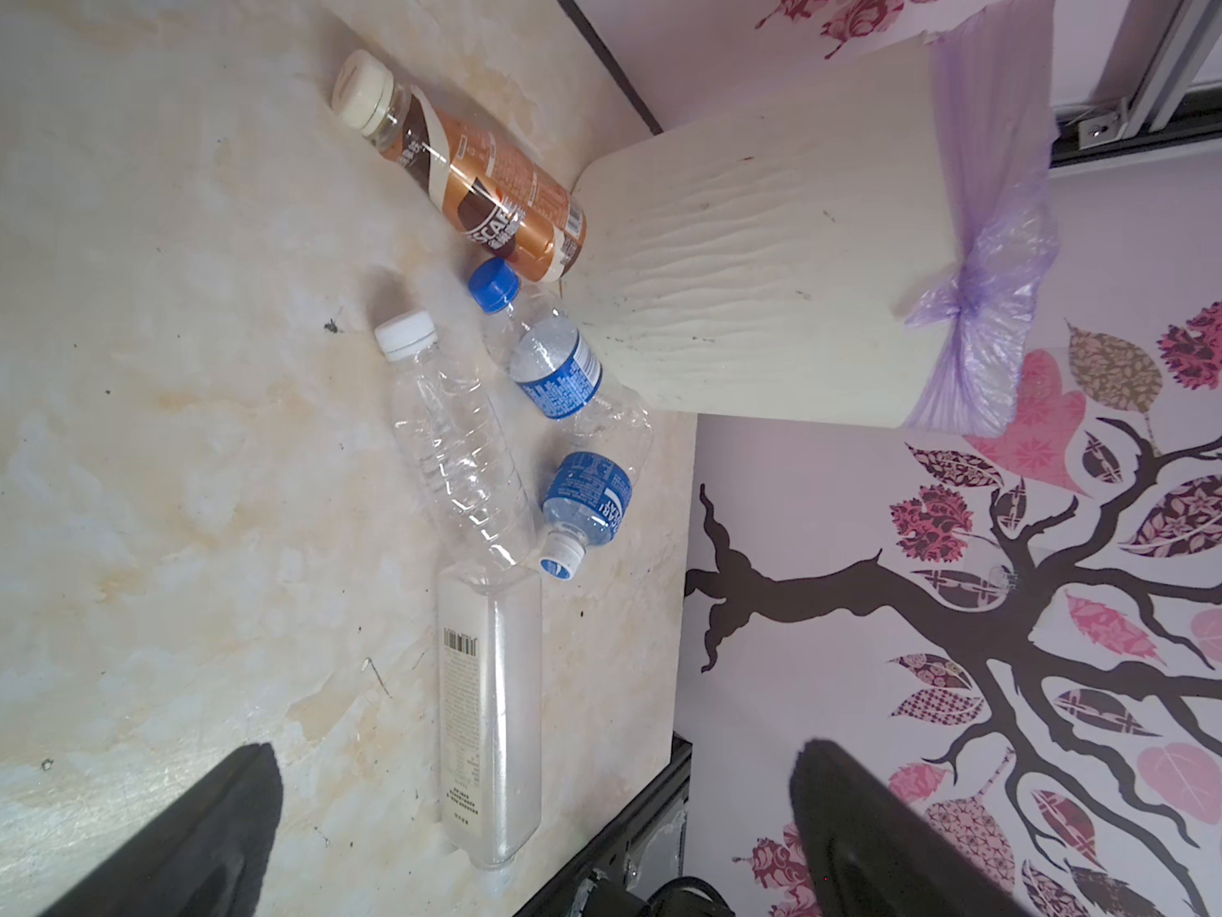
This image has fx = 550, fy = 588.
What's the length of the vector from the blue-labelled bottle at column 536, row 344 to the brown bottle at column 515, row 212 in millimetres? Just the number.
82
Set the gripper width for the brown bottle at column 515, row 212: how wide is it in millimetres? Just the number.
47
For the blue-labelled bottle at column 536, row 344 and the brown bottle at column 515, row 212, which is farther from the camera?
blue-labelled bottle
